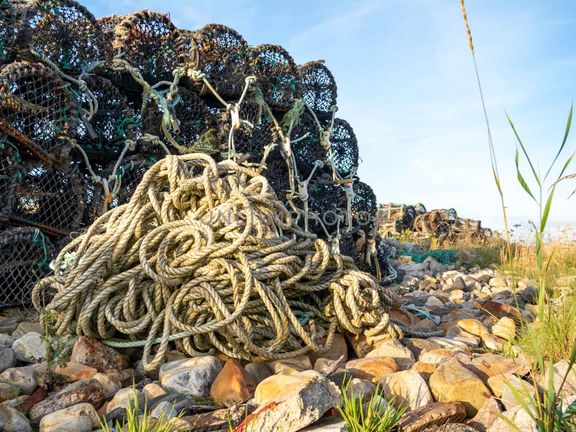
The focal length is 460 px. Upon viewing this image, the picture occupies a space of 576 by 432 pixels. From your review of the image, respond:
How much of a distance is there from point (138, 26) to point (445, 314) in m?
3.29

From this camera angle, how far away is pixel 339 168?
512cm

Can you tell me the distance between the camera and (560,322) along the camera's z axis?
216 cm

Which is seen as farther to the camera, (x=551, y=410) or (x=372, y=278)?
(x=372, y=278)

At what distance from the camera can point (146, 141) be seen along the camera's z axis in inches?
141

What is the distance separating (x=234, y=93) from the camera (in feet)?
13.1

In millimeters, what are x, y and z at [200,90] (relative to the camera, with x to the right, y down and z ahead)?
(-743, -1073, 3919)

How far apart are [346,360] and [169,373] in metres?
0.97

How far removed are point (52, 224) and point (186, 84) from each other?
1.55m

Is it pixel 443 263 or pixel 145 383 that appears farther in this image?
pixel 443 263

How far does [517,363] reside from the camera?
80.9 inches

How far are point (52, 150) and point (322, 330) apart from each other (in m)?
2.13

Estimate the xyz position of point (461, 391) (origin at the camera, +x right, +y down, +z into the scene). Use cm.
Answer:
(68, 69, 178)

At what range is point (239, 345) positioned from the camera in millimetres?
2324

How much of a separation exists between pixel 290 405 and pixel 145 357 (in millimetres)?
992

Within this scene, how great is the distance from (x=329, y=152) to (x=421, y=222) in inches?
278

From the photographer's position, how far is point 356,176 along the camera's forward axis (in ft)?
17.1

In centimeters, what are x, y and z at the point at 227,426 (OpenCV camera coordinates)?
(-21, 73, 159)

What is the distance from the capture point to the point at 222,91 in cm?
392

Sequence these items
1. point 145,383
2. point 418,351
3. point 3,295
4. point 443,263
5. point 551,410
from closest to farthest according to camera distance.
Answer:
point 551,410 < point 145,383 < point 418,351 < point 3,295 < point 443,263

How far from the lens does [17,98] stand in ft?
9.11

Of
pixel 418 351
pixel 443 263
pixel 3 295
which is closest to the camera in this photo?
pixel 418 351

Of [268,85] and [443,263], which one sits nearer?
[268,85]
